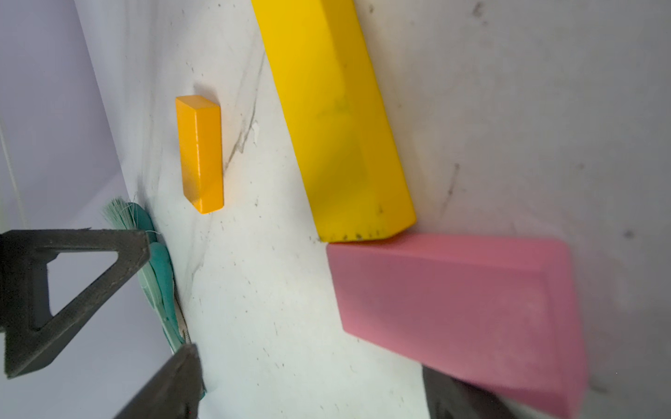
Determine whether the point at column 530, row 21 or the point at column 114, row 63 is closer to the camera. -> The point at column 530, row 21.
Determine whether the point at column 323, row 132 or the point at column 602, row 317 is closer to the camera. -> The point at column 602, row 317.
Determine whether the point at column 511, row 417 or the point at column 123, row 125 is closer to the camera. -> The point at column 511, row 417.
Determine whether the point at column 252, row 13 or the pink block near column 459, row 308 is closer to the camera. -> The pink block near column 459, row 308.
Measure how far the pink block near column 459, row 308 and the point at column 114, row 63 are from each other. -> About 41.6 cm.
